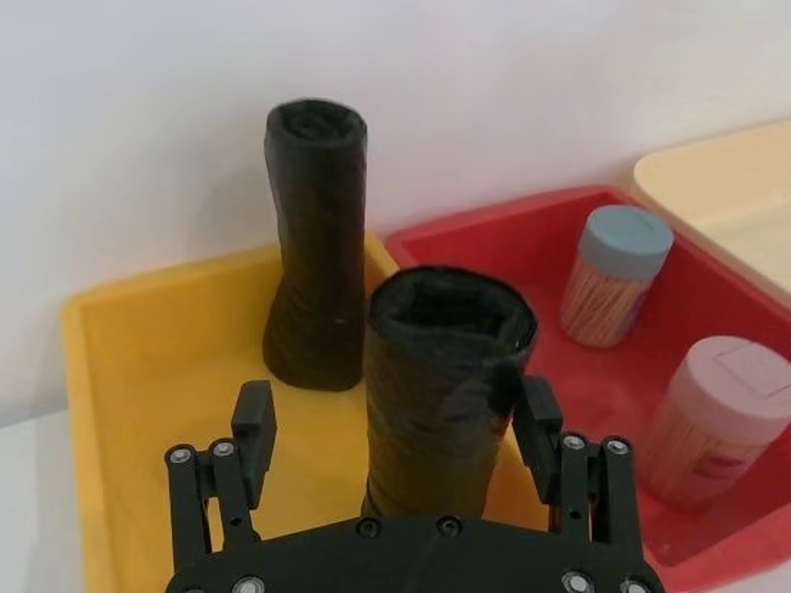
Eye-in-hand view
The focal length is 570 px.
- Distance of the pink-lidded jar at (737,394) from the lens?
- about 9.8 in
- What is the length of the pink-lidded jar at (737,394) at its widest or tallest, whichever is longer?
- about 3.7 in
